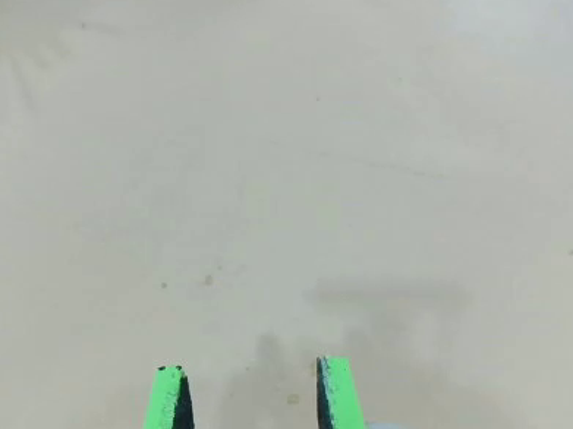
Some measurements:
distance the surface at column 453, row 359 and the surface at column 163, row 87 It comes to 23.3 cm.
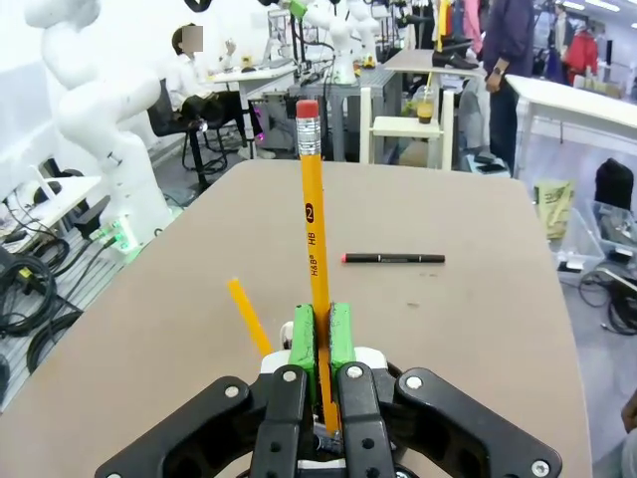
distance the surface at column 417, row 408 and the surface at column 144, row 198 It comes to 76.1 cm.
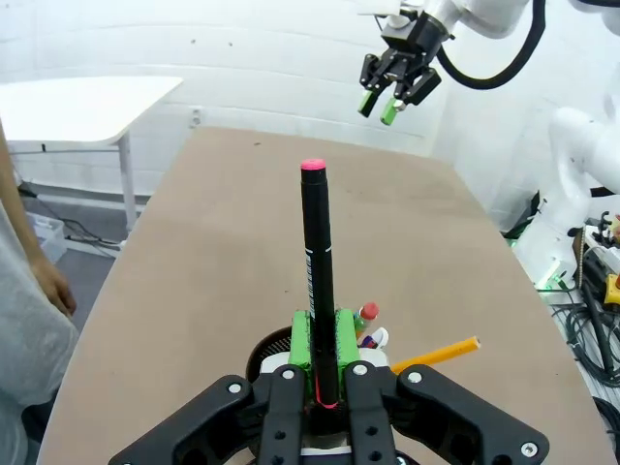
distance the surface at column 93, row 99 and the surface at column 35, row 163 It comes to 142.6 cm.
